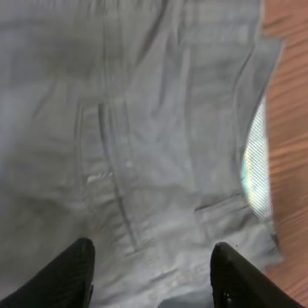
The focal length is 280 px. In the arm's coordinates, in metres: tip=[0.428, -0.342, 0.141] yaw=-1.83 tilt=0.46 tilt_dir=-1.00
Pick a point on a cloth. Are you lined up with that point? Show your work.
Cloth: at (34, 128)
Spot straight below the gripper: (99, 175)
Gap right in the picture ~ -0.047 m
Gap up in the picture ~ 0.038 m
Picture right, in the arm's axes = (cos(yaw), sin(yaw)) = (cos(-1.83), sin(-1.83)) = (-0.256, -0.967)
Picture up, in the arm's axes = (-sin(yaw), cos(yaw)) = (0.967, -0.256)
Move = gap right * picture right + gap up * picture up = -0.047 * (-0.256, -0.967) + 0.038 * (0.967, -0.256) = (0.049, 0.036) m
New position = tip + move = (0.428, -0.342) + (0.049, 0.036) = (0.477, -0.306) m
Distance to move = sqrt(0.049**2 + 0.036**2) = 0.061 m
Lined up (within 0.02 m)? 0.061 >= 0.02, so no
